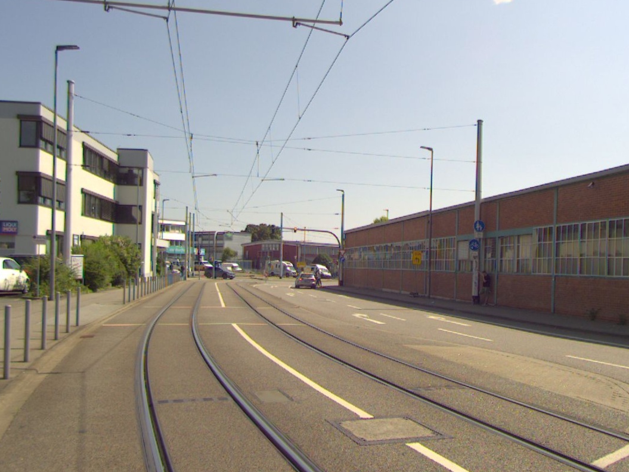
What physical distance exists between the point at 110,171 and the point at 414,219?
29189 mm

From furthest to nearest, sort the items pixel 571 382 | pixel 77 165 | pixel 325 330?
pixel 77 165 → pixel 325 330 → pixel 571 382

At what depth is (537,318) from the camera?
2067 centimetres

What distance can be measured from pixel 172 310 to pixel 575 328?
41.4 ft

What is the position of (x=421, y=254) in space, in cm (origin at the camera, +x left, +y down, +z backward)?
(-712, 119, -3891)

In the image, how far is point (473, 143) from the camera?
30.5m

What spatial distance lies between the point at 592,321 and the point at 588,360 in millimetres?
9470

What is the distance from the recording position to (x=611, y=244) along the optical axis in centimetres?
2052

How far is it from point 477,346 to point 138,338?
273 inches

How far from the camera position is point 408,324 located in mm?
16982

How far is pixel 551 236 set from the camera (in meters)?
24.1

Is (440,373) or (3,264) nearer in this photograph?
(440,373)

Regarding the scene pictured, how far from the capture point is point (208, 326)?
14.1 meters

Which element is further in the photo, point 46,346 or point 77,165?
point 77,165

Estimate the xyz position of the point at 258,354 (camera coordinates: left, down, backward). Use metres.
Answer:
(0.94, 1.91, -9.75)

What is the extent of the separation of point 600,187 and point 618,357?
1165cm

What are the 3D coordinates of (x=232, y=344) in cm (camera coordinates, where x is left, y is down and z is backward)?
(153, 195, -1088)

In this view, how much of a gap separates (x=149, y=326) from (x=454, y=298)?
2026cm

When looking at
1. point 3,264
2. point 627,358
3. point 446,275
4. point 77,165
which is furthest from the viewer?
point 77,165

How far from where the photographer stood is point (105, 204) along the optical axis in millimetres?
52741

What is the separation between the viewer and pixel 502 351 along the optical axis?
37.1 feet

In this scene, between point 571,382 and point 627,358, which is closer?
point 571,382

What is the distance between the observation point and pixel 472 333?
15.2m
